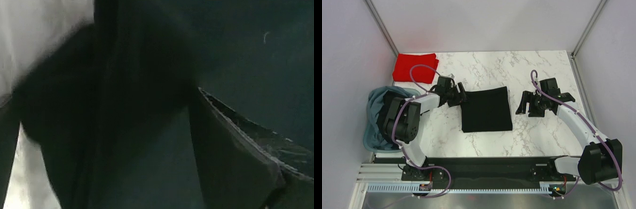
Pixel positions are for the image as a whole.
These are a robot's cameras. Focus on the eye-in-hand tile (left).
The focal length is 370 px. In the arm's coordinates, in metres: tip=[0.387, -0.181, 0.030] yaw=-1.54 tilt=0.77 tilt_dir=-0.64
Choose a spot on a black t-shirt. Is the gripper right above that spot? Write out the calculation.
Black t-shirt: pixel (130, 63)
Going straight down, the gripper lands at: (92, 93)
Offset right in the image ≈ 0.016 m
Offset up in the image ≈ 0.012 m
Image right, in the arm's axes = (cos(yaw), sin(yaw)) = (cos(-1.54), sin(-1.54)) = (0.031, -1.000)
Image up, in the arm's axes = (-sin(yaw), cos(yaw)) = (1.000, 0.031)
Move = offset right × image right + offset up × image up = 0.016 × (0.031, -1.000) + 0.012 × (1.000, 0.031) = (0.012, -0.016) m
New position = tip + move = (0.387, -0.181) + (0.012, -0.016) = (0.399, -0.197) m
Distance to move = √(0.012² + (-0.016)²) = 0.02000 m
Lined up (within 0.02 m)? 0.02000 ≥ 0.02, so no
